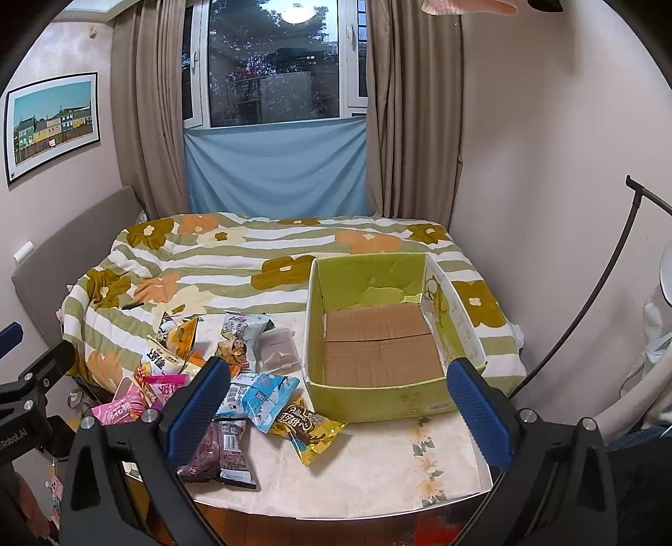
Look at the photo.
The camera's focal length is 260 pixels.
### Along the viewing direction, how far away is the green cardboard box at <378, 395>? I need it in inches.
11.6 inches.

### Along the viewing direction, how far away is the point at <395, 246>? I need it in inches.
46.4 inches.

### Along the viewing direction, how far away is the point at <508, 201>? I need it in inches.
38.8 inches.

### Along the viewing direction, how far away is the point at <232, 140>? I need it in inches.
56.0 inches.

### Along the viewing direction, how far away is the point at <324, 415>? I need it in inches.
13.1 inches.

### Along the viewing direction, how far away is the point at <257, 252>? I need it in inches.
46.5 inches.

